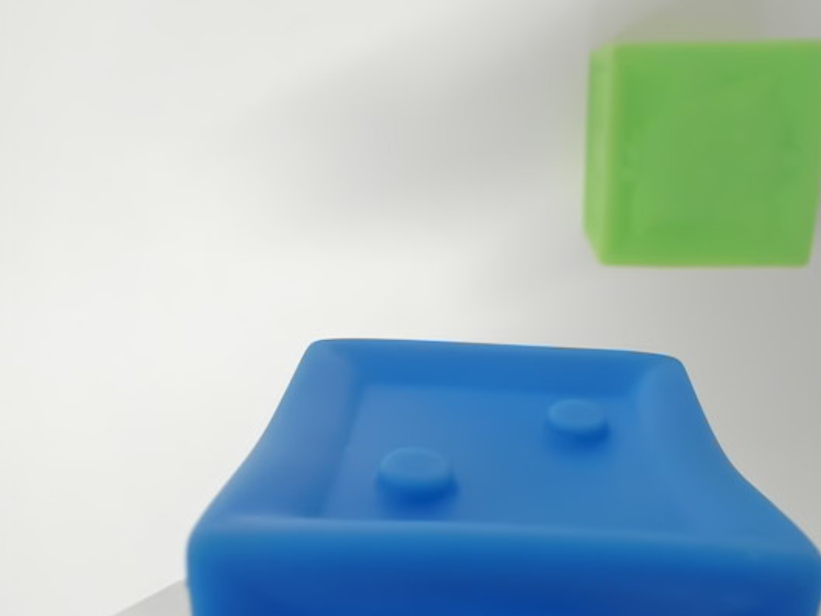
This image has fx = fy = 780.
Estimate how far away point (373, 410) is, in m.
0.09
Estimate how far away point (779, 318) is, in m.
0.26
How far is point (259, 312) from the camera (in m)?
0.26
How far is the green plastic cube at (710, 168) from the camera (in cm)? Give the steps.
Real span ≈ 5.4 cm
Edge pixels: (710, 42), (710, 266)
Span in pixels = 266 − 42 = 224 px
Distance = focal length × real span ÷ span in pixels = 780 × 5.4 ÷ 224 = 18.8 cm
